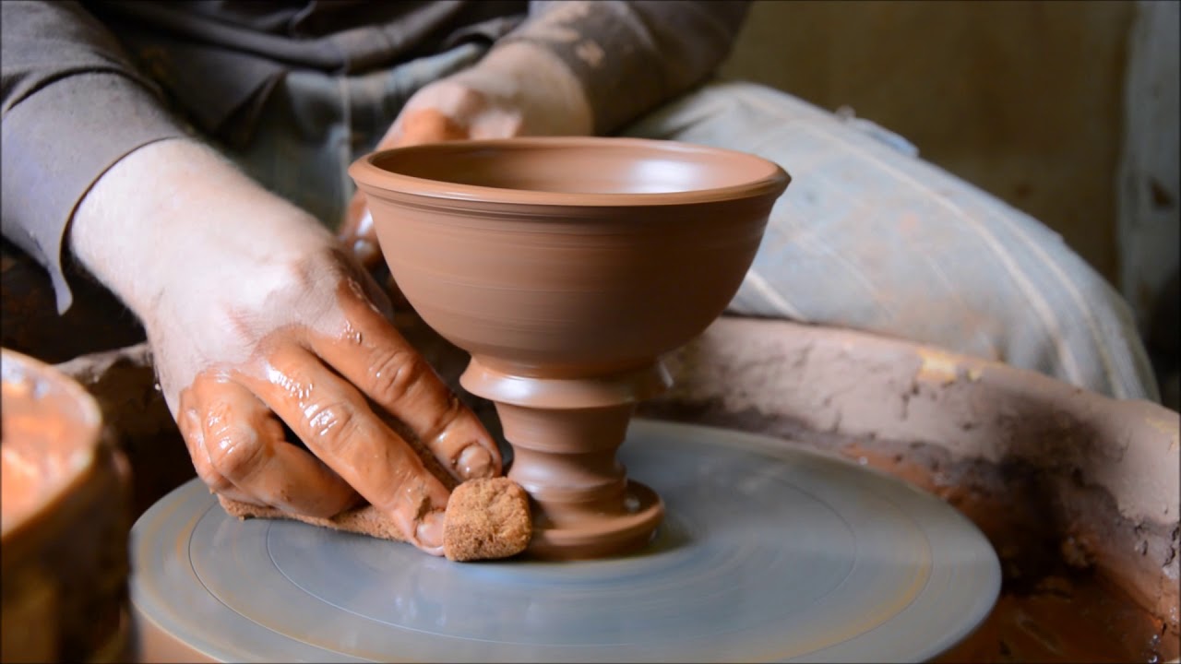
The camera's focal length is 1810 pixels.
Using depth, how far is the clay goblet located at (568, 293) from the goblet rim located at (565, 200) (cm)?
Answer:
3.5 cm
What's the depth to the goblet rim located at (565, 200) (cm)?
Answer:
56.1 cm
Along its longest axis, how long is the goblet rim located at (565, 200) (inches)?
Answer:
5.6 in
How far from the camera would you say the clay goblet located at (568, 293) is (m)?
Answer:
0.581 m
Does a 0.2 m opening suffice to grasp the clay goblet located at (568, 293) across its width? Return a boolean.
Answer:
True
